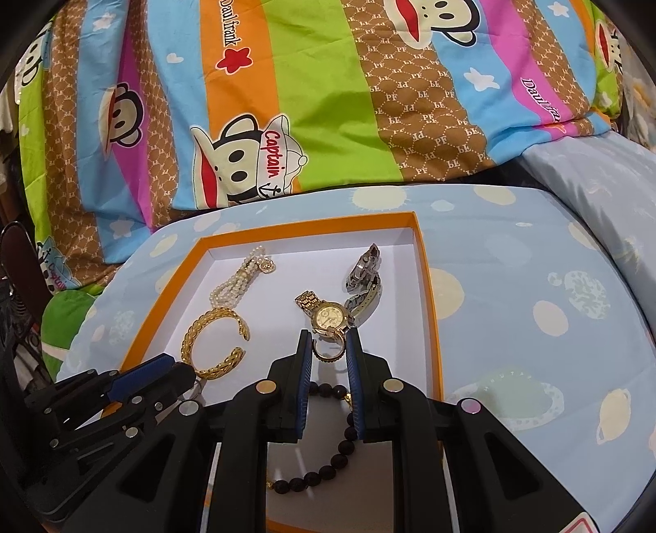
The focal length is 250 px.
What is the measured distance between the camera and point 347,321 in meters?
0.151

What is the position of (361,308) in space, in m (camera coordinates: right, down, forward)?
(0.020, 0.020, 0.158)

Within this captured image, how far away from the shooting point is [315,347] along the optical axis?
0.147m

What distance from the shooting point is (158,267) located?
27.9 centimetres

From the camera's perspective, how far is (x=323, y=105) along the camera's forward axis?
0.332m

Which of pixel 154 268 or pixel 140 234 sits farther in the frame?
pixel 140 234

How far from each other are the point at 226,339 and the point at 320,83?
38.7 cm

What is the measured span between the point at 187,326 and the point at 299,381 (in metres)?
0.157

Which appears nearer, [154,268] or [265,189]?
[154,268]

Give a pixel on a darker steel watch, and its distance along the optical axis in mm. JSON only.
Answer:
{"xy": [365, 275], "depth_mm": 174}

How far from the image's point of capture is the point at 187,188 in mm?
409

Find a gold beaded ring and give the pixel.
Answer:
(327, 351)

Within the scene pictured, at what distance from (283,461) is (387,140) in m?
0.389

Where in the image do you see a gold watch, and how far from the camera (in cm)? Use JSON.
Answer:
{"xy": [328, 316], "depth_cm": 15.5}

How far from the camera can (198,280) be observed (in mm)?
228

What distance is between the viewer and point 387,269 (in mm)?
187

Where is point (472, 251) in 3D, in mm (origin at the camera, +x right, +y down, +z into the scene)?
(115, -19, 181)

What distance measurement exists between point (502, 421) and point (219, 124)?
50.8 centimetres

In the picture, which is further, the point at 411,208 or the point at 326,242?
the point at 411,208

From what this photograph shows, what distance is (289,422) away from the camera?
64 millimetres
